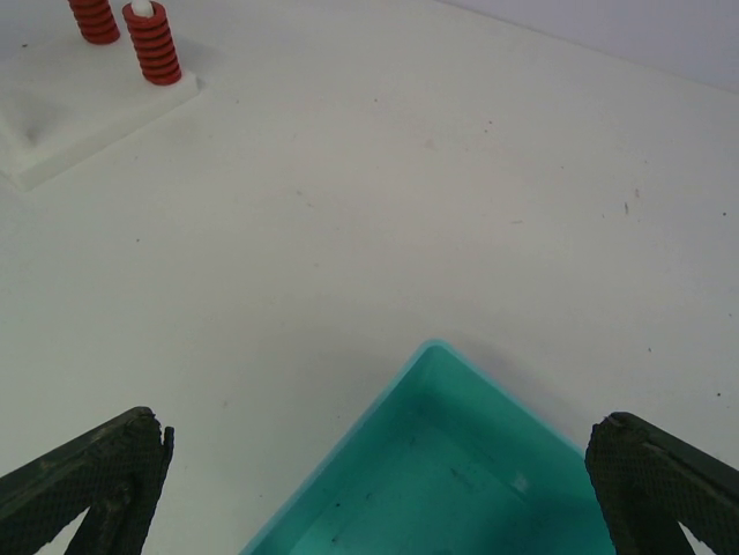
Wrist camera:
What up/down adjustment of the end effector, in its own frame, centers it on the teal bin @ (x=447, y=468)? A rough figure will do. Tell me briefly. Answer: The gripper should go 12 centimetres down.
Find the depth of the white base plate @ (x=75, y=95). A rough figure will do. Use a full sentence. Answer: The range from the camera to the white base plate is 36 centimetres.
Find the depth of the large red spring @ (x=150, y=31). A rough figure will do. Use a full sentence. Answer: The range from the camera to the large red spring @ (x=150, y=31) is 34 centimetres.
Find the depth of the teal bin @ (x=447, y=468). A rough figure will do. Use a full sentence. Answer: The range from the camera to the teal bin is 24 centimetres.
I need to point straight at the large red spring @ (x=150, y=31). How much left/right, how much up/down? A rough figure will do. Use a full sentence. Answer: Lining the jaws up with the large red spring @ (x=150, y=31) requires a translation of 17 centimetres left and 9 centimetres up.
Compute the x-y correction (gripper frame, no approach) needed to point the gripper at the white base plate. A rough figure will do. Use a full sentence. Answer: Relative to where the gripper currently aims, the white base plate lies 24 centimetres left and 5 centimetres up.
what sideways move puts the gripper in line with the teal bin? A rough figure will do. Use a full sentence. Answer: To be in line with the teal bin, the fingertips should slide 4 centimetres right.
